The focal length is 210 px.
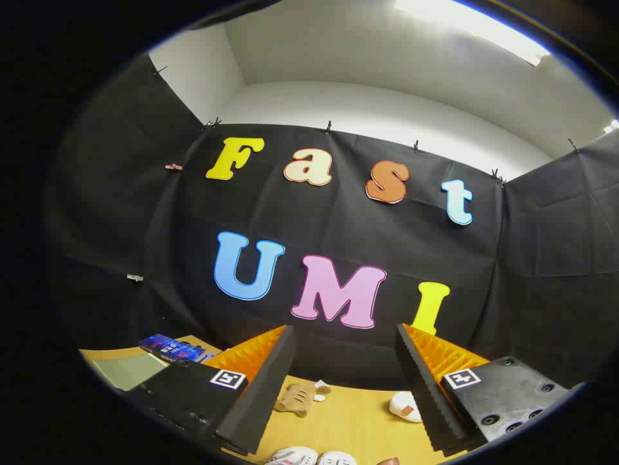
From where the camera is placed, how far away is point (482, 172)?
34.78 inches

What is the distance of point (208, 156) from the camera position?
3.739 feet

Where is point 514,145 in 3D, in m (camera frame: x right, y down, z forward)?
(1.874, -1.026, 1.112)

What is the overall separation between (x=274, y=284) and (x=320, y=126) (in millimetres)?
1156

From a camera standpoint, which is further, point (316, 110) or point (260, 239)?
point (316, 110)

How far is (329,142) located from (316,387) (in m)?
1.27

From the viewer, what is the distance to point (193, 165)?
1.14m

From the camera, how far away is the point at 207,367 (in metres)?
0.07

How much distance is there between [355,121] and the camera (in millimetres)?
1302

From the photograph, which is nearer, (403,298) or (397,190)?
(403,298)

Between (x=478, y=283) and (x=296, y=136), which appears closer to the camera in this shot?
(x=478, y=283)

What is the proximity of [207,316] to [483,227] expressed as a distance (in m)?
1.47

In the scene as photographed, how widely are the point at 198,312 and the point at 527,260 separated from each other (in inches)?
63.75

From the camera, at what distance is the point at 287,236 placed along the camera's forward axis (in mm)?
915

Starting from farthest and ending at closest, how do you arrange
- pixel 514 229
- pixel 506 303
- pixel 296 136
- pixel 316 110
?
1. pixel 316 110
2. pixel 296 136
3. pixel 514 229
4. pixel 506 303

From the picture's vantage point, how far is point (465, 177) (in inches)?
34.92

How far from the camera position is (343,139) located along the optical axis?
1042 mm

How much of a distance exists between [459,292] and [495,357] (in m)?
0.43

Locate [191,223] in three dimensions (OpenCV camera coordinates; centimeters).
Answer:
(-64.3, -6.3, 102.0)

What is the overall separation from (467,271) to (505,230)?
368 millimetres

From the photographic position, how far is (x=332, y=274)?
0.84 meters

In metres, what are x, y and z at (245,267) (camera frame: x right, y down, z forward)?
(-0.287, 0.173, 0.903)

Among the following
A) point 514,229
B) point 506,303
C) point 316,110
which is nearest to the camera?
point 506,303
